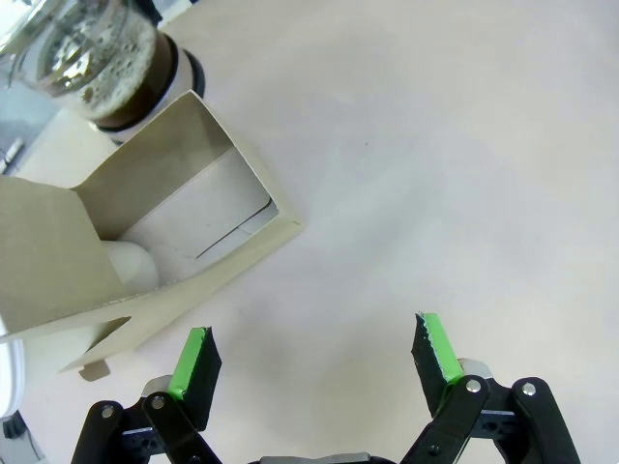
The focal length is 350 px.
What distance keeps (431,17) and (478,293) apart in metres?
0.226

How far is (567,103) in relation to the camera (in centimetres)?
22.0

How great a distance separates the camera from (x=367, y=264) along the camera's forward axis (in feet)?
0.776

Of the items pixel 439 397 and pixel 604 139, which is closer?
pixel 439 397

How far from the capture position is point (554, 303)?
0.696ft

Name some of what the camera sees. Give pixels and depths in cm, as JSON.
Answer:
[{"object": "carrier", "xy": [145, 221], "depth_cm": 26.4}]

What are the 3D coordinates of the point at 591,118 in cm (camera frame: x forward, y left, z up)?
(21.5, -24.0, 10.1)

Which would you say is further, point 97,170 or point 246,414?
point 246,414

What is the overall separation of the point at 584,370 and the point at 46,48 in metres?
0.427

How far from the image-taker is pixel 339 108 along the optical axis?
0.248 meters

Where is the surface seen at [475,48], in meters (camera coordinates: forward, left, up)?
(0.236, -0.136, 0.155)

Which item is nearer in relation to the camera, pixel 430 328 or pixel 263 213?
pixel 430 328

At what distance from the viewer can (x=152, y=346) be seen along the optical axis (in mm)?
256

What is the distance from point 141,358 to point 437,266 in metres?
0.243

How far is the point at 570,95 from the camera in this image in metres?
0.220

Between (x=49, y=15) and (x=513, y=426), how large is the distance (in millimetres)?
272

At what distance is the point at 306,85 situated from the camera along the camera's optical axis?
9.99 inches

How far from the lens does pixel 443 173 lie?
0.765 feet
